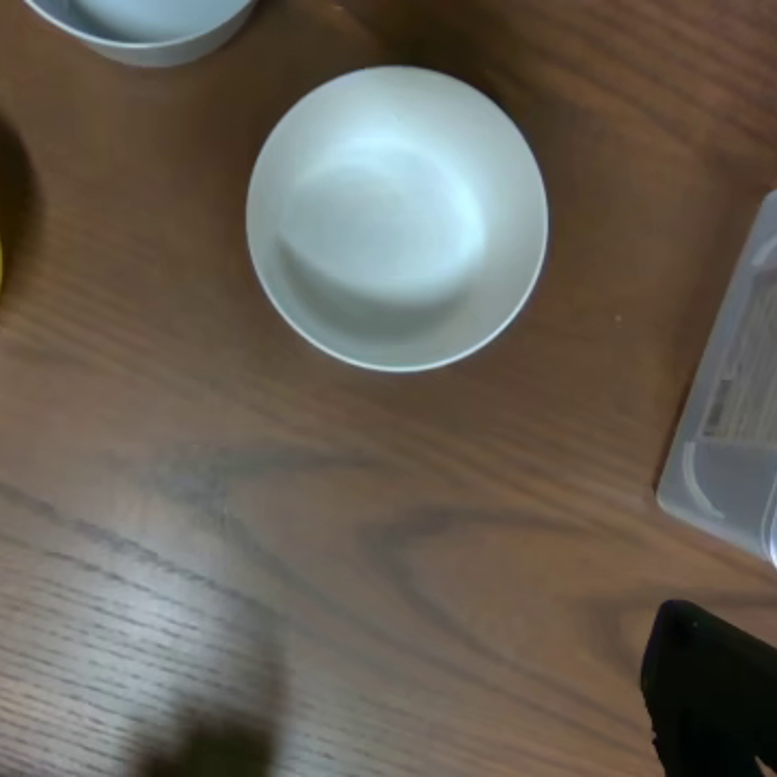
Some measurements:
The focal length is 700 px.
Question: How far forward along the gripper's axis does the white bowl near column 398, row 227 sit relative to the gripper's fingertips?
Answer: approximately 0.249 metres

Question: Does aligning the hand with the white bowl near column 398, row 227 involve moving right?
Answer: yes

